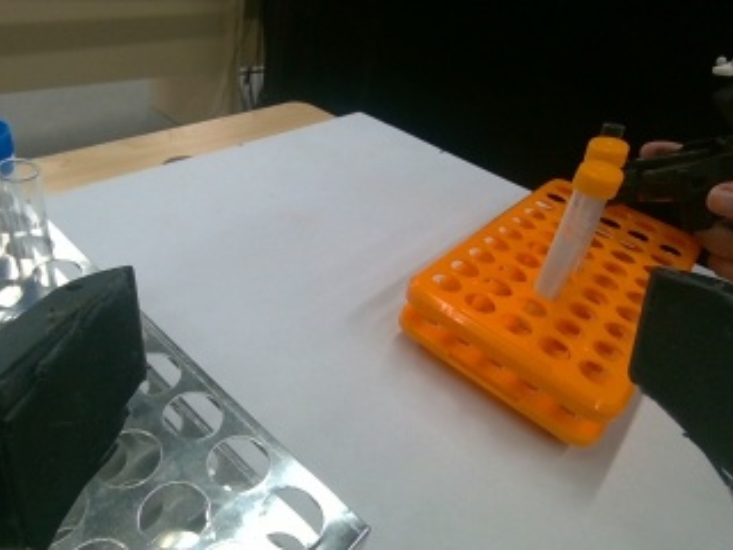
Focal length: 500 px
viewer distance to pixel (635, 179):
37 centimetres.
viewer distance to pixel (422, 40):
124 centimetres.
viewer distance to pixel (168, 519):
13 centimetres.
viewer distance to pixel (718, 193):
33 centimetres.
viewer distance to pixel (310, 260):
37 centimetres.
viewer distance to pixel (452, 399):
29 centimetres.
